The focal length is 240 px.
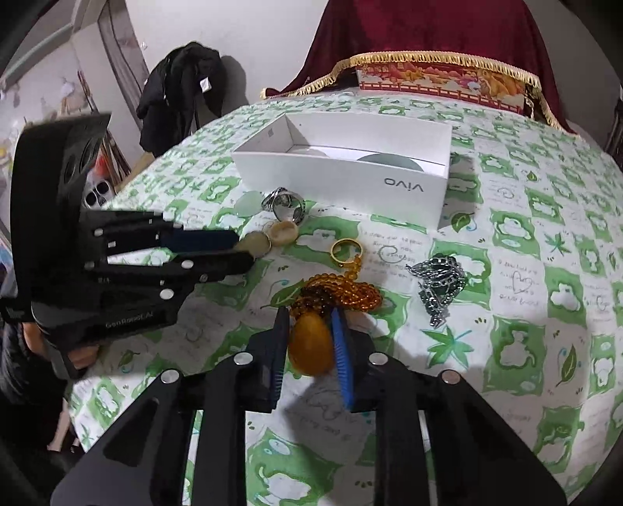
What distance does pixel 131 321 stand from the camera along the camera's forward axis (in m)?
0.082

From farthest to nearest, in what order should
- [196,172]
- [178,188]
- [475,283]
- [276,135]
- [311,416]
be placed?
[196,172], [178,188], [276,135], [475,283], [311,416]

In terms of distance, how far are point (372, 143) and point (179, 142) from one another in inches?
41.09

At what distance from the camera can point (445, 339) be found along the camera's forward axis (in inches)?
4.09

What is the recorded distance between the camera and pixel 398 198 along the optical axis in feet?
0.498

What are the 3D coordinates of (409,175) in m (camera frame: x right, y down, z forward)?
(0.062, -0.049, 0.133)

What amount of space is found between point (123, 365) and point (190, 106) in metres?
1.061

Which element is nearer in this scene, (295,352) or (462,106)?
(295,352)

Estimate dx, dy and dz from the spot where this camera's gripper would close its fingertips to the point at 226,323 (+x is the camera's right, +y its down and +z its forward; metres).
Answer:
(-0.053, 0.006, 0.009)

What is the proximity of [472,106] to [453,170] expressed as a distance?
0.873 ft

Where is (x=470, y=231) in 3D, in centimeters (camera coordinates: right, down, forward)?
(11.5, -1.7, 14.2)

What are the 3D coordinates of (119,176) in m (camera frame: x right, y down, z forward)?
(-2.056, -0.851, 1.868)

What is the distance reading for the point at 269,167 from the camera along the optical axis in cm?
19.4

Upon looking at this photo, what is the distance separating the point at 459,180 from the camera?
17.8 cm

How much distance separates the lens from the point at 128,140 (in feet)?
5.886

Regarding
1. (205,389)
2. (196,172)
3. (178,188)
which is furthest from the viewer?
(196,172)

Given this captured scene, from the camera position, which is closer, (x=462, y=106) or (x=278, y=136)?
(x=278, y=136)

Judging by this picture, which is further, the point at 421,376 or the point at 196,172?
the point at 196,172

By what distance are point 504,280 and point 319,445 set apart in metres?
0.140

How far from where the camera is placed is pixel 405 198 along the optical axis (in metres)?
0.148

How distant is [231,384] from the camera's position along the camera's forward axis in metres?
0.063

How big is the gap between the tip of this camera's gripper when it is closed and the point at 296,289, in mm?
24

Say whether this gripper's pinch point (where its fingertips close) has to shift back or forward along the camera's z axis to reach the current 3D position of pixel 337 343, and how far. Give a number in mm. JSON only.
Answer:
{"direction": "back", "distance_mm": 36}

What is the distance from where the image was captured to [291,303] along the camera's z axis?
126 millimetres

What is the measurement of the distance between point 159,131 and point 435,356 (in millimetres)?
1202

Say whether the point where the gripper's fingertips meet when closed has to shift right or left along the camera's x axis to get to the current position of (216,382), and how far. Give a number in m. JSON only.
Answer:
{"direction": "left", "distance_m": 0.030}

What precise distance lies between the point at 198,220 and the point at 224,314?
119 mm
